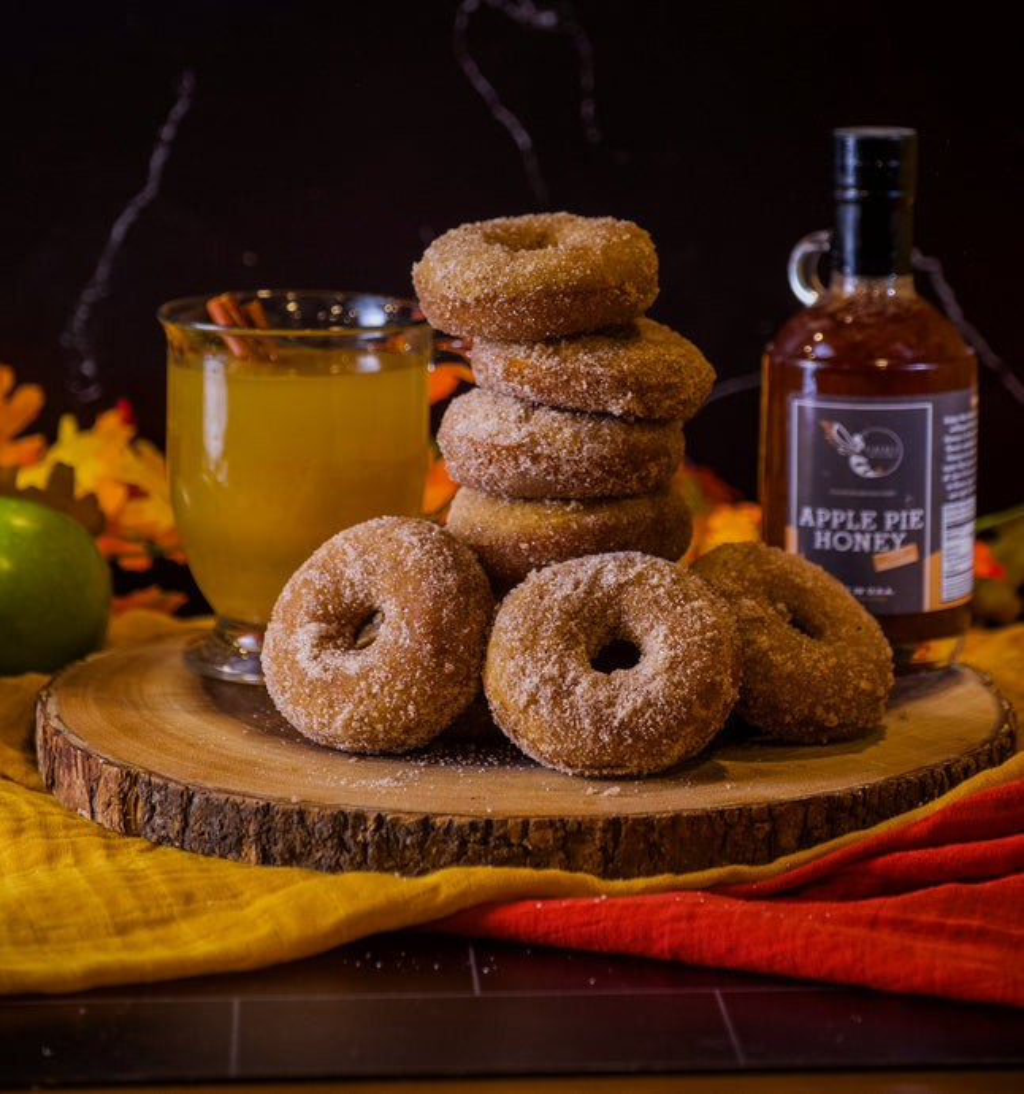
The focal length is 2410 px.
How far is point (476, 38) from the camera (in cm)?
95.4
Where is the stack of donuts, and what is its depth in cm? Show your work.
Position in the image: (566, 546)
Opposite edges: (438, 241), (661, 769)
Apparent size = sqrt((661 - 438)^2 + (769 - 241)^2) = 573 px
Real size ≈ 17.1 cm
Distance = focal length * real size / apparent size = 2410 * 17.1 / 573 = 71.9 cm
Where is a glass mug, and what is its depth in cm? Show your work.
Position in the image: (284, 443)
Opposite edges: (198, 671), (341, 294)
Apparent size = sqrt((341 - 198)^2 + (671 - 294)^2) = 403 px
Real size ≈ 13.3 cm
Distance = focal length * real size / apparent size = 2410 * 13.3 / 403 = 79.5 cm
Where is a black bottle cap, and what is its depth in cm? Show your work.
Position in the image: (874, 198)
Opposite edges: (871, 275), (877, 126)
Apparent size = sqrt((877 - 871)^2 + (275 - 126)^2) = 149 px
Real size ≈ 4.9 cm
Distance = focal length * real size / apparent size = 2410 * 4.9 / 149 = 79.3 cm
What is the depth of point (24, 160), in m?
0.96
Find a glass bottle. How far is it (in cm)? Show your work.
Position in the image: (874, 413)
Opposite edges: (845, 132), (897, 669)
Apparent size = sqrt((897 - 845)^2 + (669 - 132)^2) = 540 px
Real size ≈ 17.9 cm
Distance = focal length * real size / apparent size = 2410 * 17.9 / 540 = 79.9 cm
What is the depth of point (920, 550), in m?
0.80
